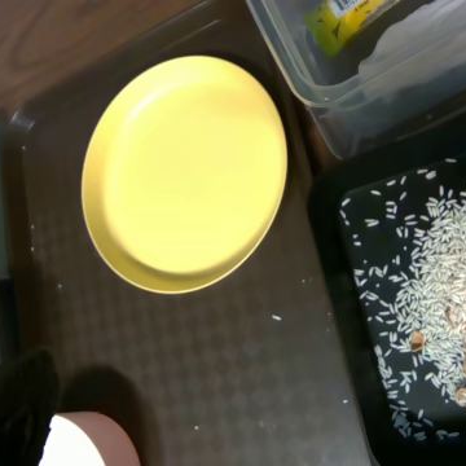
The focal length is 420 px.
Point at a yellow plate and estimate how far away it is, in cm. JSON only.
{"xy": [183, 176], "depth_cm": 33.7}
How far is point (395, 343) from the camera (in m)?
0.265
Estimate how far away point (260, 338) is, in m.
0.300
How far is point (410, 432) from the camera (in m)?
0.257
